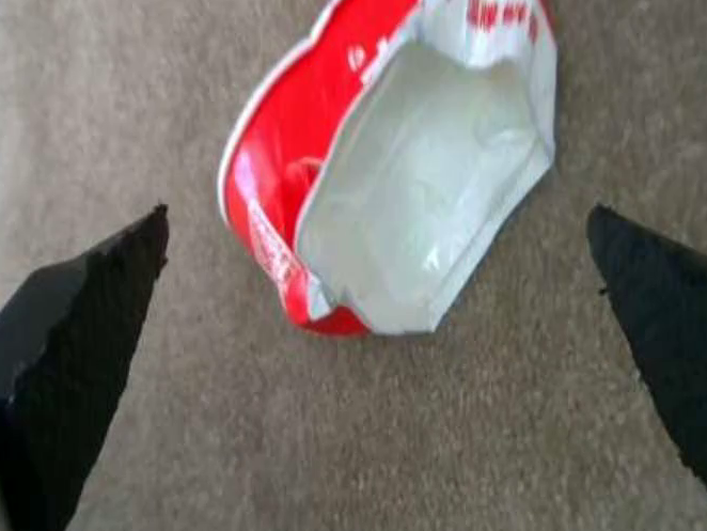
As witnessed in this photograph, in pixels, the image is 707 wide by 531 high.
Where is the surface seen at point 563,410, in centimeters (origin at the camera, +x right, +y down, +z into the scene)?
(7.1, 3.6, 17.9)

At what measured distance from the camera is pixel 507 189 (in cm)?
19.5

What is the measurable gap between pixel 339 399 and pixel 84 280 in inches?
5.63

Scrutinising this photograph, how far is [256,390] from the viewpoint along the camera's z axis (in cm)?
24.6

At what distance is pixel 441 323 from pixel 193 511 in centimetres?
14.1

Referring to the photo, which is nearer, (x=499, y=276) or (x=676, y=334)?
(x=676, y=334)

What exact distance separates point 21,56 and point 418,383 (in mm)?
368

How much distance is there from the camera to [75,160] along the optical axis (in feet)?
1.107

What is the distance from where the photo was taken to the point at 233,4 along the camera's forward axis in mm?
286

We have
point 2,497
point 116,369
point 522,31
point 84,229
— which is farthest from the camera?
point 84,229

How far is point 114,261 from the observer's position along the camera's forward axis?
0.103 meters

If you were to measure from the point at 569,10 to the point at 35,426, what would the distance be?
0.200 metres

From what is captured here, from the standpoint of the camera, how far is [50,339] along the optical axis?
81mm

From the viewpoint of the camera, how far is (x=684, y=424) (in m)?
0.094

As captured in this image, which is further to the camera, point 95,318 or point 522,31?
point 522,31

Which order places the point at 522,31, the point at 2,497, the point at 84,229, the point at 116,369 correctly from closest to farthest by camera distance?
the point at 2,497, the point at 116,369, the point at 522,31, the point at 84,229

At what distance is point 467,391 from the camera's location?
0.196 metres

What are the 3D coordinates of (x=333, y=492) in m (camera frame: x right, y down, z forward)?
(-0.008, 0.070, 0.218)

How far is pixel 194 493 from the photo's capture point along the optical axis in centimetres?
25.4

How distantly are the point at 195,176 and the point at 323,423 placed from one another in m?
0.128

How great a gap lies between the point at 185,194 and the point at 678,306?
0.247 meters

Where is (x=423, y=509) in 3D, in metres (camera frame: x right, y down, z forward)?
(0.026, 0.068, 0.197)

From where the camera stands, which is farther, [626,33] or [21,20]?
[21,20]
